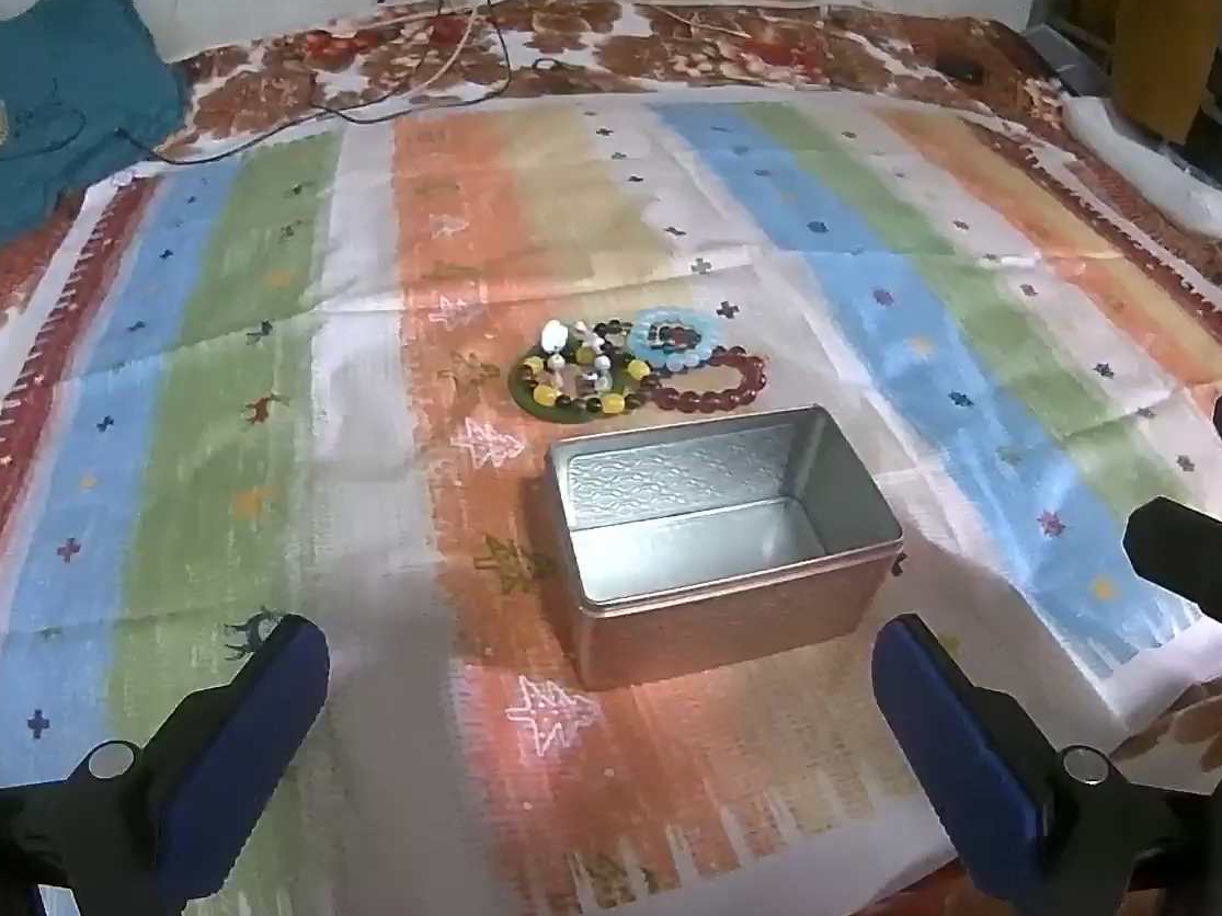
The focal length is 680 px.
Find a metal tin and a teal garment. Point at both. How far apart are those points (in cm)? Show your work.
Metal tin: pixel (718, 542), depth ≈ 34.1 cm
Teal garment: pixel (103, 92), depth ≈ 67.8 cm
Gap across the image ≈ 95.0 cm
Depth gap = 67.8 - 34.1 = 33.7 cm
Distance = sqrt(gap across the image^2 + depth gap^2) = sqrt(95.0^2 + 33.7^2) = 100.8 cm
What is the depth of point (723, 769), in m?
0.25
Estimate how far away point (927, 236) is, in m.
0.59
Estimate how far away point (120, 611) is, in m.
0.28
